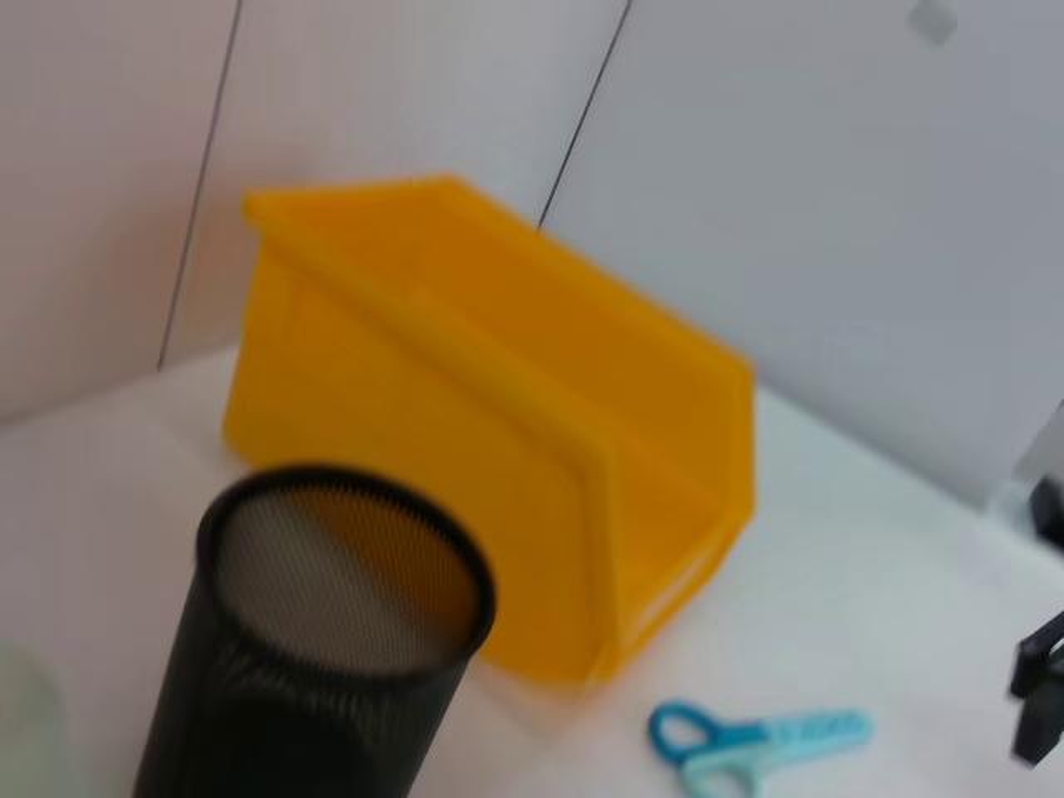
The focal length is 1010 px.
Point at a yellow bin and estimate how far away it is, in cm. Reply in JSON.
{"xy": [434, 348], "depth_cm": 37.2}
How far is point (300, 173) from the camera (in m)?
0.52
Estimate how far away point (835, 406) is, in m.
0.78
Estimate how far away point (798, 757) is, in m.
0.43
